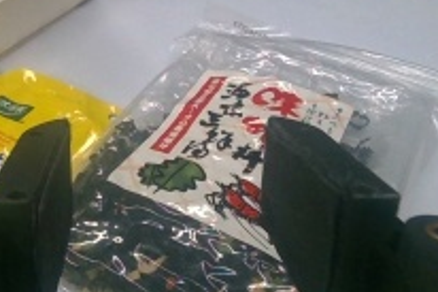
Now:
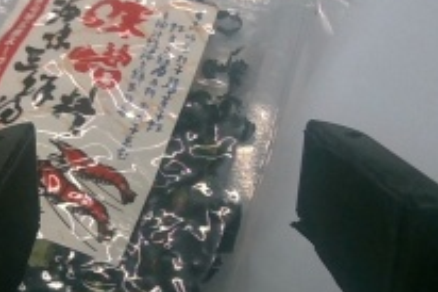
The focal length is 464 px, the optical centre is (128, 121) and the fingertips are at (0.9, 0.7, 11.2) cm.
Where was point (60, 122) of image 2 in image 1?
[238, 163]
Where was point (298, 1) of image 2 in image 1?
[417, 111]
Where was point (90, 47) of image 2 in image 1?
[258, 118]
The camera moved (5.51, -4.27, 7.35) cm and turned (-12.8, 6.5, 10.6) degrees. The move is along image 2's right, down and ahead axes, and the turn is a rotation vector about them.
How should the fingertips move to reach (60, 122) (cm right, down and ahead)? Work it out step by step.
Same point in image 1: (238, 163)
Lens distortion: small
Corrected for the turn = (238, 163) rotated by (12.8, -6.5, -10.6) degrees = (181, 44)
Shift in x = 181 - 60 = 121 px
Pixels from centre = 181 - 128 = 53 px
Depth = (focal length * move right - pixels from centre * move ahead) / shift = (464 * 5.51 - 53 * 7.35) / 121 = (2556.64 - 389.55) / 121 = 2167.09 / 121 = 17.9 cm
Right of the camera = (x - centre x) * depth / focal length = (60 - 128) * 17.9 / 464 = -2.6 cm
Down from the camera = (y - centre y) * depth / focal length = (122 - 121) * 17.9 / 464 = 0.0 cm
From the fingertips = (right, down, depth) - fingertips = (-2.6, 0.0, 17.9) - (0.9, 0.7, 11.2) = (-3.5, -0.7, 6.7) cm
Between the fingers? no
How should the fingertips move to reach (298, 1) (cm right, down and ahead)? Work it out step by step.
Same point in image 1: (417, 111)
Lens distortion: small
Corrected for the turn = (417, 111) rotated by (12.8, -6.5, -10.6) degrees = (343, -39)
Shift in x = 343 - 298 = 45 px
Pixels from centre = 343 - 128 = 215 px
Depth = (focal length * move right - pixels from centre * move ahead) / shift = (464 * 5.51 - 215 * 7.35) / 45 = (2556.64 - 1580.25) / 45 = 976.39 / 45 = 21.7 cm
Right of the camera = (x - centre x) * depth / focal length = (298 - 128) * 21.7 / 464 = 8.0 cm
Down from the camera = (y - centre y) * depth / focal length = (1 - 121) * 21.7 / 464 = -5.6 cm
From the fingertips = (right, down, depth) - fingertips = (8.0, -5.6, 21.7) - (0.9, 0.7, 11.2) = (7.1, -6.3, 10.5) cm
Between the fingers? no
